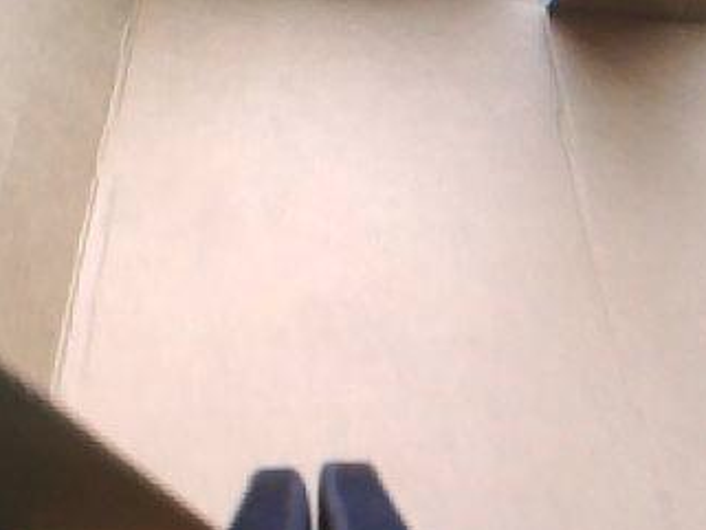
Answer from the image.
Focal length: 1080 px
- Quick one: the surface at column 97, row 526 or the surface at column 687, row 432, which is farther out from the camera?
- The surface at column 687, row 432 is further away.
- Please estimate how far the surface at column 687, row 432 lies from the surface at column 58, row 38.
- Estimated: 24.3 cm.
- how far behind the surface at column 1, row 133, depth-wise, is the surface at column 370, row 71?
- Roughly 11.9 cm.
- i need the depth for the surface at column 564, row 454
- That's 32.3 cm.
